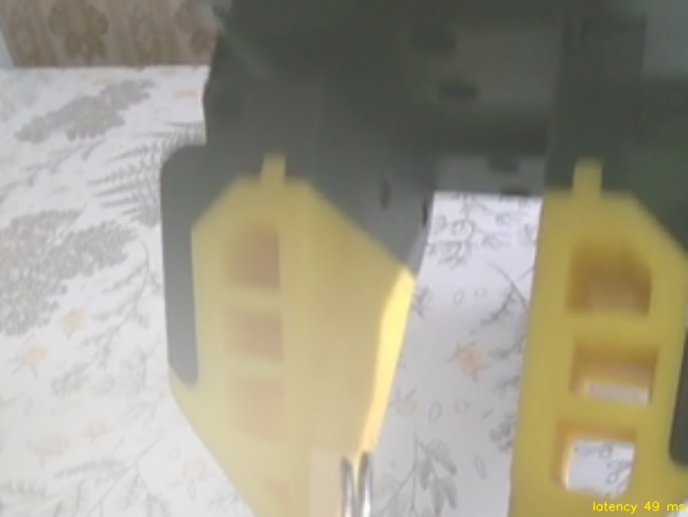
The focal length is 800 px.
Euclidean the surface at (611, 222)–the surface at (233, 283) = 5.7 centimeters
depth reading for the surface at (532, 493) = 10.6 centimeters
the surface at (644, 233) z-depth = 9.8 centimeters
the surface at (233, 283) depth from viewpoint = 12.4 centimeters
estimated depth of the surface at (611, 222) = 10.0 centimeters
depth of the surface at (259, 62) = 12.5 centimeters
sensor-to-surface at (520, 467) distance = 10.6 centimeters
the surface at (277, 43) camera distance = 12.1 centimeters
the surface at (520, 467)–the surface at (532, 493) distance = 0.4 centimeters
